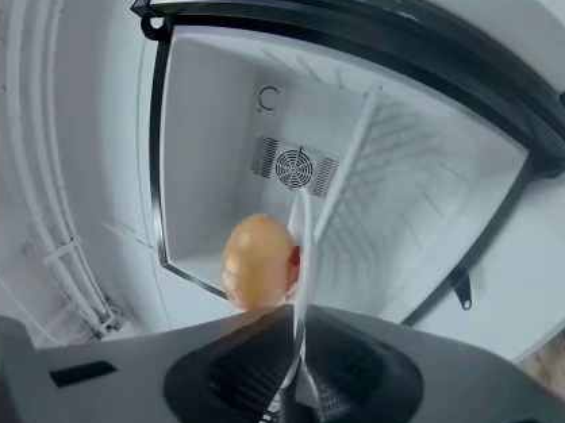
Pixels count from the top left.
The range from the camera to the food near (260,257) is 0.15 meters.
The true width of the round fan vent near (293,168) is 0.08 meters.
